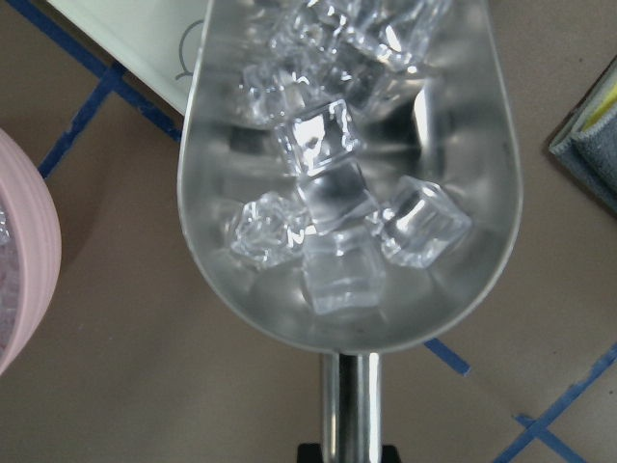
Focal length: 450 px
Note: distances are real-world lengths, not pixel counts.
1. how far apart point [113, 166] and point [522, 442]
36.2 centimeters
2. whether point [576, 241] is farther from the viewer than point [469, 113]
yes
3. Range to point [113, 166]?
30.5 centimeters
4. How much distance lies between point [56, 140] and point [469, 113], point to point?
27.4 centimeters
5. how far point [83, 362] from point [576, 241]
36.6 centimeters
6. distance from camera to point [83, 362]?
33.1 centimeters
7. Which of the two, point [243, 235] or point [56, 140], is further from the camera?
point [56, 140]
8. How far does the camera sit from point [522, 442]?
33.8 centimeters
